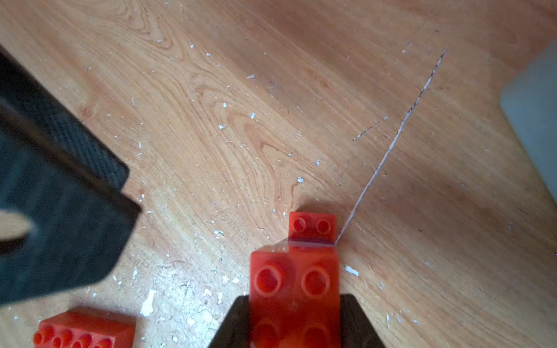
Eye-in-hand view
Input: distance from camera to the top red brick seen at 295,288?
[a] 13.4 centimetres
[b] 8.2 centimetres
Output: [b]
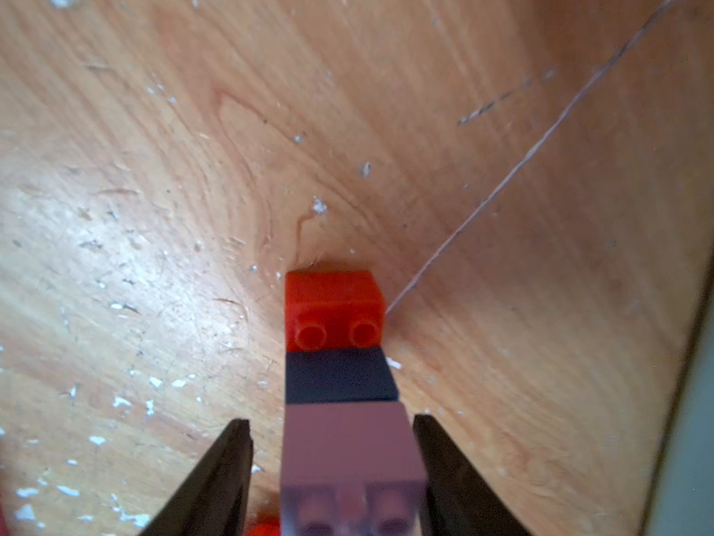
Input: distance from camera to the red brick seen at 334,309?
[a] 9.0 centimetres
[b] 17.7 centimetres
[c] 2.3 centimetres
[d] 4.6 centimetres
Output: [a]
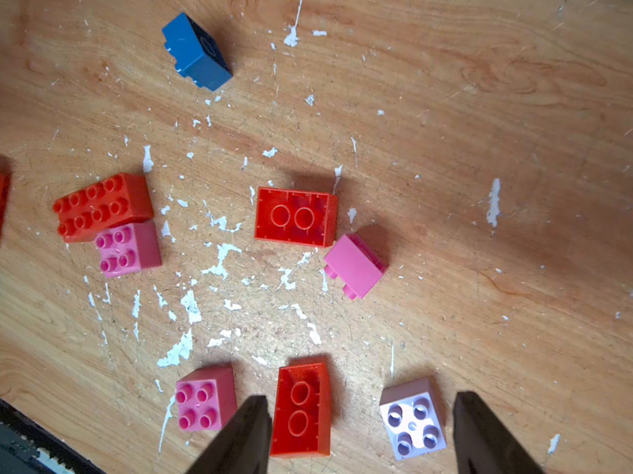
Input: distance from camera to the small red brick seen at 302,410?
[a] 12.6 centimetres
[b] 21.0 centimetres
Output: [b]
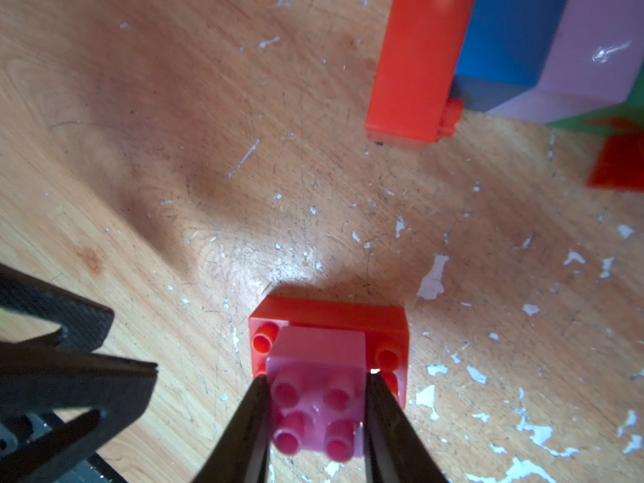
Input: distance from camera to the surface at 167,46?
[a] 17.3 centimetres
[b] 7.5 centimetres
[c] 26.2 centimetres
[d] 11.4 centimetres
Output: [d]
